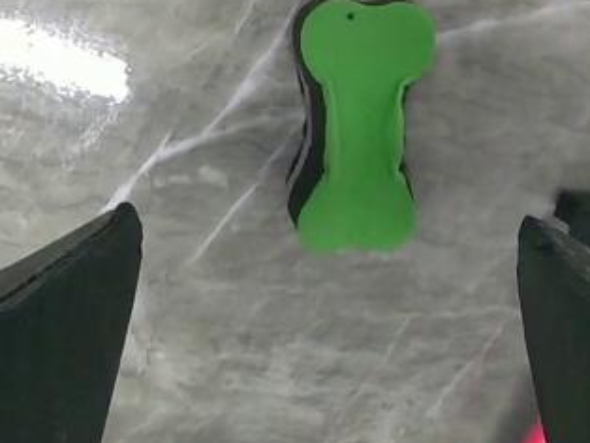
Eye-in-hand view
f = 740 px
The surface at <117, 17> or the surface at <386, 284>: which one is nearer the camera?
the surface at <117, 17>
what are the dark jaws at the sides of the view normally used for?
they're normally used for gripping and picking things up.
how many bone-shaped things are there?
just one
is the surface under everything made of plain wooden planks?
no, it's a grey marble-look surface with pale veins.
